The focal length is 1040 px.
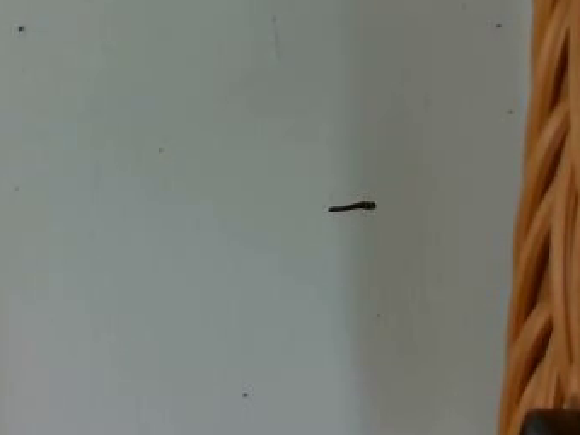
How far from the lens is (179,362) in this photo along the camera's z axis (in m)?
0.26

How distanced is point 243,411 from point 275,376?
0.041ft

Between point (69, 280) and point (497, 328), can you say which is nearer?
point (69, 280)

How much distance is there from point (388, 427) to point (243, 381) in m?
0.05

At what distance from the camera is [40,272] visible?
0.24 meters

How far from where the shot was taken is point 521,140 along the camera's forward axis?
305 mm

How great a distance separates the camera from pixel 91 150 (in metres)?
0.24

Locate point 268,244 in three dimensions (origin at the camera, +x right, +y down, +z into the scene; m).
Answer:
(-0.005, 0.007, 0.268)

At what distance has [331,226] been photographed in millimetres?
276

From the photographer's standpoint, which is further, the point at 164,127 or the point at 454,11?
the point at 454,11

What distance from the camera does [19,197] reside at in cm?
23.6

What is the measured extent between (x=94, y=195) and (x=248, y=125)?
0.04 meters

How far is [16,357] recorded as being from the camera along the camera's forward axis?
9.46 inches

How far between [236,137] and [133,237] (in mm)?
36

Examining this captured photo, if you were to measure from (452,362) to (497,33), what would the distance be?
0.09 metres

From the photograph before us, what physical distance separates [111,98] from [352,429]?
0.11 meters

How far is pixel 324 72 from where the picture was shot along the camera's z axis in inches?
10.57

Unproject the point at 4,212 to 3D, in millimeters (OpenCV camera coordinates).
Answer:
(-65, -1, 235)

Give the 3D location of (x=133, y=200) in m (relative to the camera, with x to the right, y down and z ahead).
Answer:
(-0.037, -0.004, 0.249)

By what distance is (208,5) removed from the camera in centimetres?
25.1
